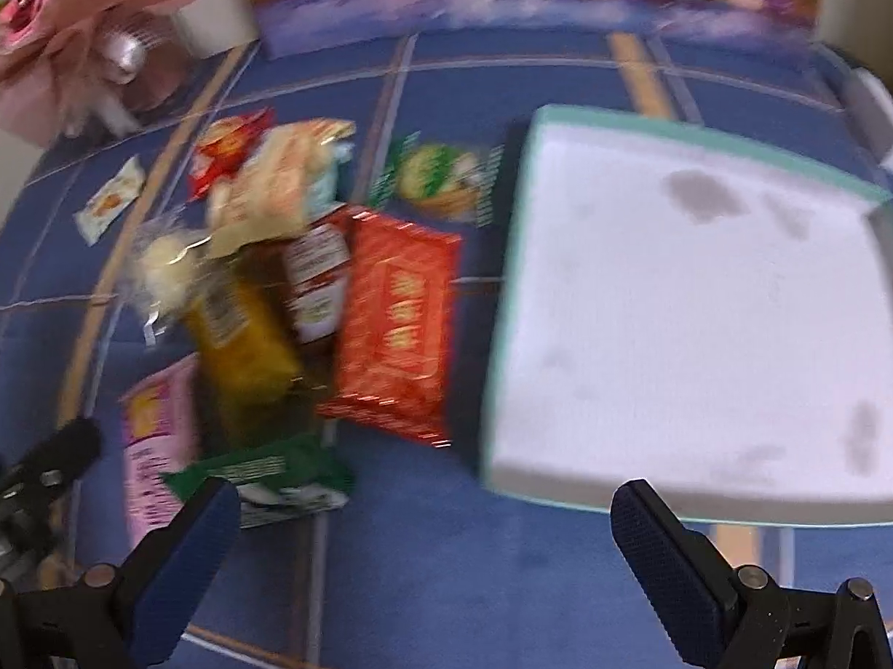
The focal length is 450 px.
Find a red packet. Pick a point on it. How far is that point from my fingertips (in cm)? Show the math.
Where the fingertips would meet: pixel (425, 471), depth ≈ 12.9 cm
Red packet: pixel (396, 324), depth ≈ 21.5 cm
Ahead = object depth - fingertip depth = 21.5 - 12.9 = 8.6 cm
Right of the fingertips ≈ -1.3 cm
Down from the fingertips ≈ -4.8 cm
Straight-line distance = sqrt(ahead^2 + right^2 + down^2) = sqrt(8.6^2 + (-1.3)^2 + (-4.8)^2) = 9.9 cm
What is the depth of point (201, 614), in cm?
19.6
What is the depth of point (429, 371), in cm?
21.2
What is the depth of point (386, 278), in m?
0.22
